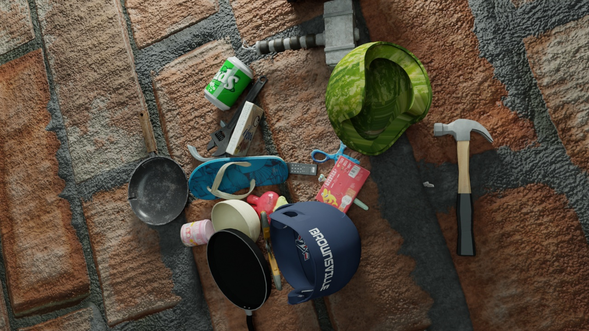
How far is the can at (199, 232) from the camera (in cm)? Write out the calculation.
Opposite edges: (180, 237), (214, 230)
Actual size across the line of sight ≈ 9.7 cm
Apparent size = √((214 - 180)² + (237 - 230)²) = 35 px
Focal length ≈ 420 px
Distance = focal length · actual size / apparent size = 420 · 9.7 / 35 = 116.4 cm
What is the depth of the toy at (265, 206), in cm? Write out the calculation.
Opposite edges: (246, 198), (270, 219)
Actual size across the line of sight ≈ 8.8 cm
Apparent size = √((270 - 246)² + (219 - 198)²) = 32 px
Distance = focal length · actual size / apparent size = 420 · 8.8 / 32 = 115.5 cm
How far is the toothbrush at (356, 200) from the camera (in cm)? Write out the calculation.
Opposite edges: (319, 176), (368, 209)
Actual size across the line of sight ≈ 15.6 cm
Apparent size = √((368 - 319)² + (209 - 176)²) = 59 px
Distance = focal length · actual size / apparent size = 420 · 15.6 / 59 = 111.1 cm
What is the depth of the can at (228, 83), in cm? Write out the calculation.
Opposite edges: (243, 63), (212, 104)
Actual size across the line of sight ≈ 14.5 cm
Apparent size = √((243 - 212)² + (104 - 63)²) = 51 px
Distance = focal length · actual size / apparent size = 420 · 14.5 / 51 = 119.4 cm
